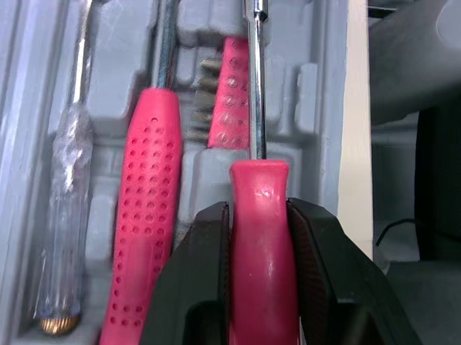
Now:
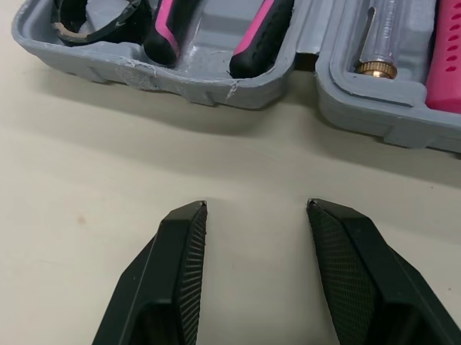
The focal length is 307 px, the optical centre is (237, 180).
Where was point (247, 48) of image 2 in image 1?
out of view
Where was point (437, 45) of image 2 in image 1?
[113, 274]
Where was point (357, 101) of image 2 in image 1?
out of view
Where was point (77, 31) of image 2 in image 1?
out of view
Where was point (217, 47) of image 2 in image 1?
out of view
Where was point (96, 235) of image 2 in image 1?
out of view
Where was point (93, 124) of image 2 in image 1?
out of view
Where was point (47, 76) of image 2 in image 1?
out of view
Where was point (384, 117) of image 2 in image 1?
out of view
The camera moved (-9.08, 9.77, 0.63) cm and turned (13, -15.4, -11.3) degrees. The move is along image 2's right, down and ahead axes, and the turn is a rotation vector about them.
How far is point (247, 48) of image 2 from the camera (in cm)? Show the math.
In image 1: out of view, so can't triangulate
Estimated depth ≈ 10.5 cm
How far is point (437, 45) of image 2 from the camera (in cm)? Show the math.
In image 1: (113, 274)
Lens distortion: small
Without the rotation = (113, 274) rotated by (-13, 15.4, 11.3) degrees = (172, 326)
Parallax in y = 326 - 45 = 281 px
Pixels from centre = 326 - 180 = 146 px
Depth = (focal length · move down - pixels from centre · move ahead) / parallax = (307 · 9.77 - 146 · 0.63) / 281 = (2999.39 - 91.98) / 281 = 2907.41 / 281 = 10.3 cm
